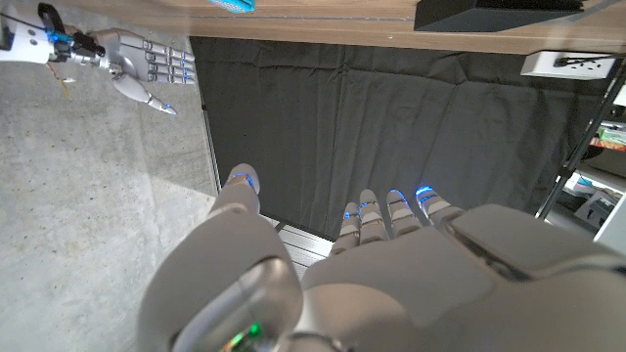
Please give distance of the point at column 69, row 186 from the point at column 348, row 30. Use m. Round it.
Estimated: 1.06 m.

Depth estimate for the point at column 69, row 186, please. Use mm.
Looks like 777 mm.

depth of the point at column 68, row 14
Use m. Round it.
It's about 0.69 m away.

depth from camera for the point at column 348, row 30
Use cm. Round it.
The depth is 57 cm.

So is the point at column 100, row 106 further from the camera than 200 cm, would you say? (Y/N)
N.

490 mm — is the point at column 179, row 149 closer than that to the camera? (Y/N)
N.

